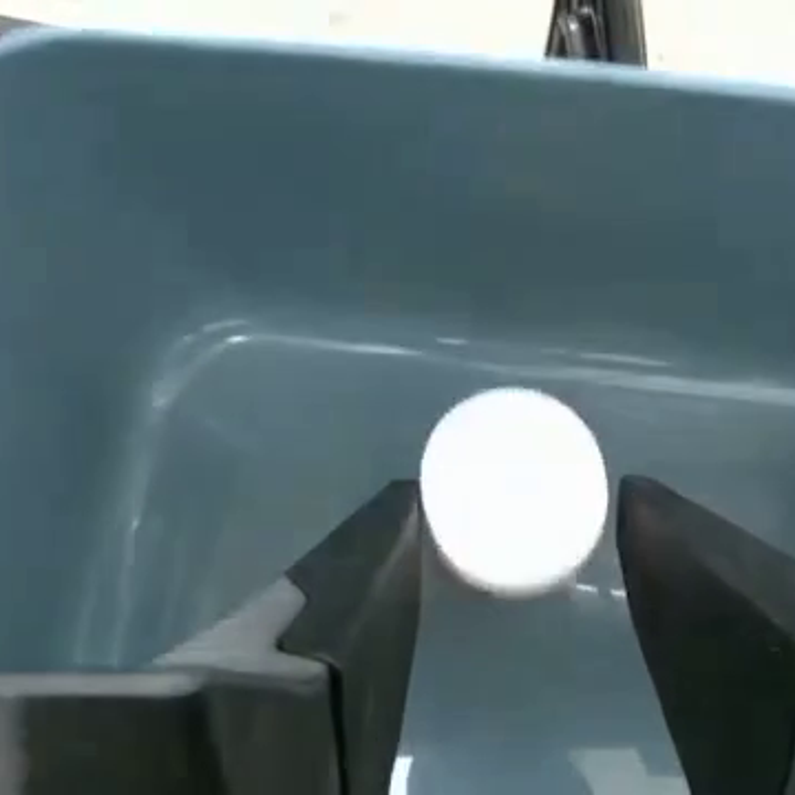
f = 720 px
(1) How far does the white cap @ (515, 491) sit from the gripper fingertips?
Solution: 0.9cm.
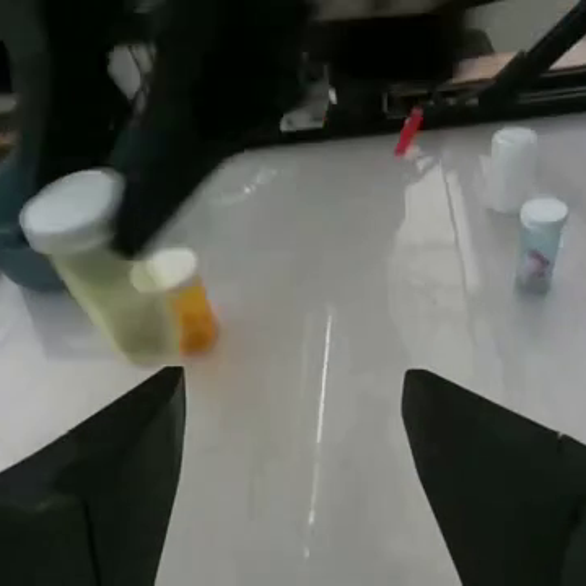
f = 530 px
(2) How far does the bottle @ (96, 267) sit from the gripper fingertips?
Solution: 6.7cm.
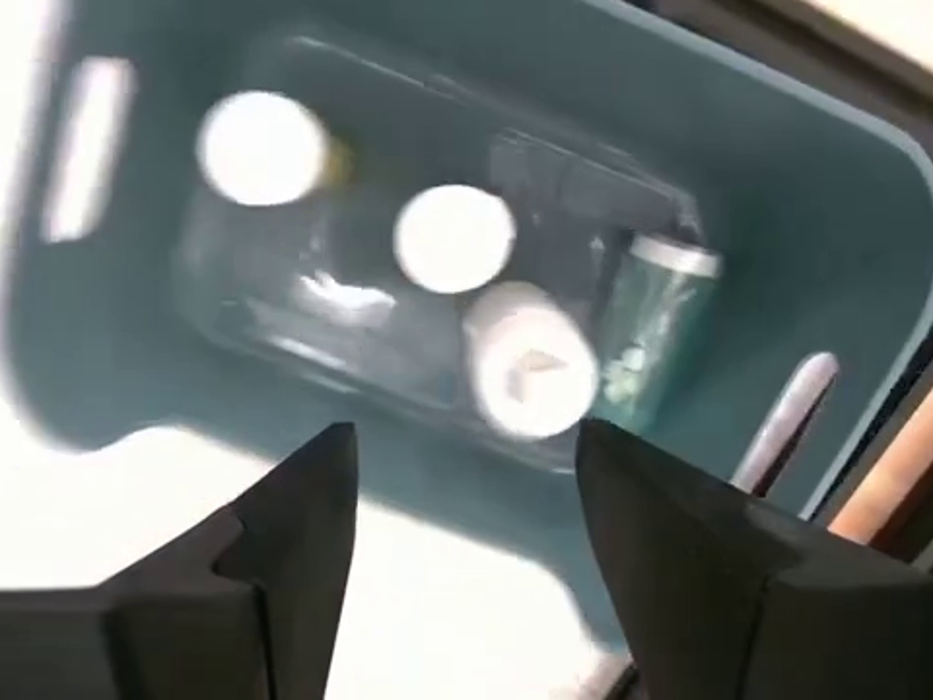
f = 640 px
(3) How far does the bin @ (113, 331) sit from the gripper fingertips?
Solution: 12.9cm.
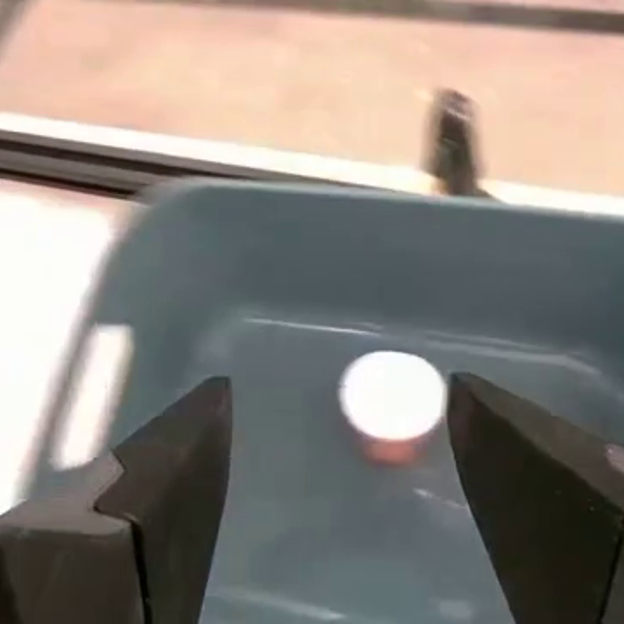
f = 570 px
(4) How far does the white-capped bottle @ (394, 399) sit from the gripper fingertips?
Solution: 6.1cm.
